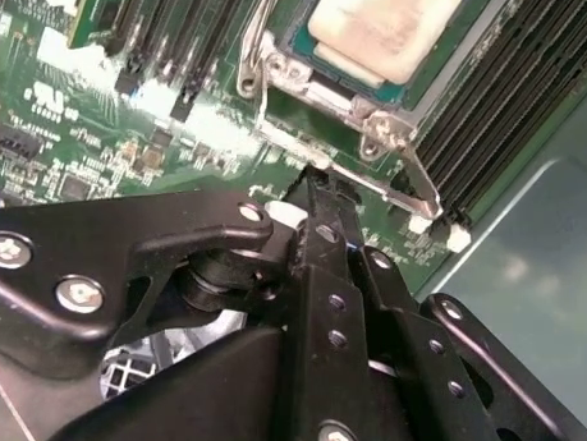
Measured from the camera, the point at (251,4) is 17.6 cm away.
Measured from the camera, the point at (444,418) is 7.6 cm away.
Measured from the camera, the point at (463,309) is 12.4 cm away.
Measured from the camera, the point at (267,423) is 6.8 cm away.
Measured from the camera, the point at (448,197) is 21.8 cm away.
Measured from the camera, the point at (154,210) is 9.7 cm away.
